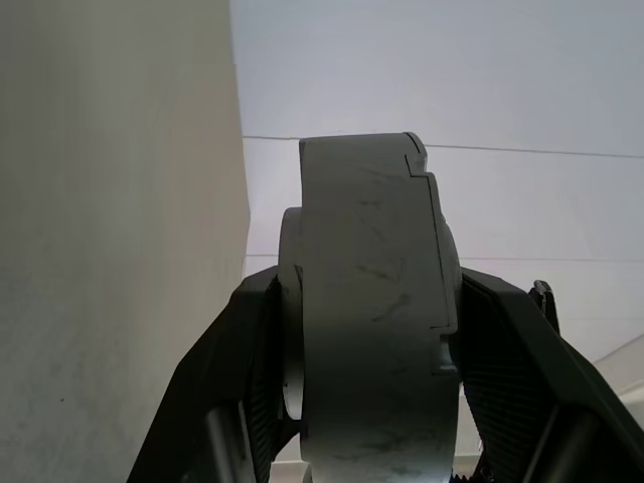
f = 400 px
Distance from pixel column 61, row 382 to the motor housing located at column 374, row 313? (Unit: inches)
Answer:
5.3 inches
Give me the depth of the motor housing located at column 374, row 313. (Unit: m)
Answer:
0.076 meters
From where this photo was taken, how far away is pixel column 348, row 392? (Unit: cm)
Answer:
7.5 centimeters
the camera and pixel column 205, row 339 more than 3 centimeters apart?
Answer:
yes
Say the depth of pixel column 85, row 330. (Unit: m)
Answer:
0.163 meters
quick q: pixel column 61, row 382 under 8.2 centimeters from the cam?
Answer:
no
